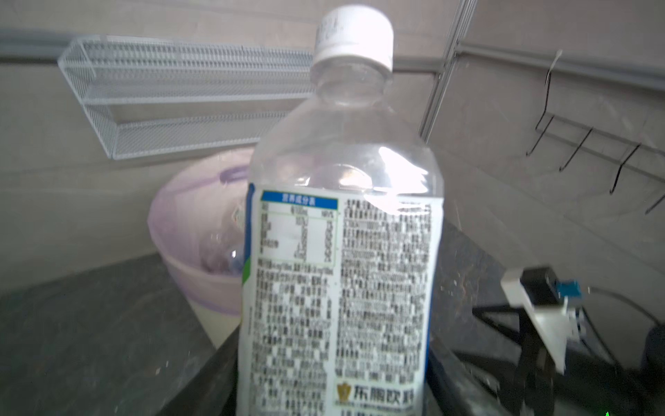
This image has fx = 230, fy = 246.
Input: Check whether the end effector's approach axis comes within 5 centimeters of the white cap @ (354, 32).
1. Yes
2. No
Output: 2
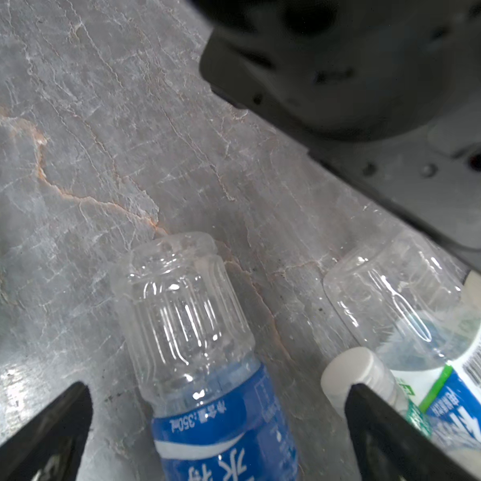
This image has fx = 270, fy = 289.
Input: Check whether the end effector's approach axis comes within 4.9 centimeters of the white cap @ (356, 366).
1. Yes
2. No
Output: 2
